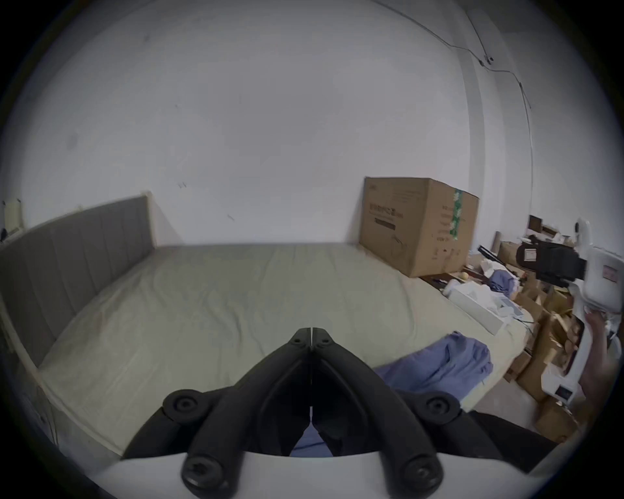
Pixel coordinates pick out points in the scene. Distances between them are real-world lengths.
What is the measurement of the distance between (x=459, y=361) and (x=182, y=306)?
2.736ft

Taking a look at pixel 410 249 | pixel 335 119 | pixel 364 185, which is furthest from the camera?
pixel 364 185

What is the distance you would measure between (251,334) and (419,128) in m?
1.86

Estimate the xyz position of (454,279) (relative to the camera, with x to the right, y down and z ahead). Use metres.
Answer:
(0.687, 0.144, 0.715)

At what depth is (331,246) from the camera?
1.24 m

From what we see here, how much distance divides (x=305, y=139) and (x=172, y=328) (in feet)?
3.99

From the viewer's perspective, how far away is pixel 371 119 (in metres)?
1.11

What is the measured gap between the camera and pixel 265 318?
0.51 meters

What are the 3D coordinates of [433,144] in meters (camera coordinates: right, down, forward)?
(1.109, -0.978, 1.277)

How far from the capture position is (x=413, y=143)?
4.068ft

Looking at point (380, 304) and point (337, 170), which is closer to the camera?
point (380, 304)

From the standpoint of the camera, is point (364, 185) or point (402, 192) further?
point (364, 185)

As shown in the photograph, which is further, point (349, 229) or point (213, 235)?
point (349, 229)

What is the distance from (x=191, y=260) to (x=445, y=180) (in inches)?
85.90

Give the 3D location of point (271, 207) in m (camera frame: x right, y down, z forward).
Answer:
(-0.270, -0.279, 1.172)

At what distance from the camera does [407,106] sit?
1.11m

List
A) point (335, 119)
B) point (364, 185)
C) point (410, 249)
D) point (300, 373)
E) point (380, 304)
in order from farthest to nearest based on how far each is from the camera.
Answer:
point (364, 185) > point (335, 119) > point (410, 249) > point (380, 304) > point (300, 373)

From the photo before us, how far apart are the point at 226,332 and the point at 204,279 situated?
34.9cm

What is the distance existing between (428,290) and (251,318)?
2.417ft

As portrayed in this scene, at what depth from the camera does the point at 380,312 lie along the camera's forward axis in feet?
1.86

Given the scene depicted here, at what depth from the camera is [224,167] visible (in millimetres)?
1004

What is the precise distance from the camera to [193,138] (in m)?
0.88

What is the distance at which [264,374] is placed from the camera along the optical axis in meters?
0.06
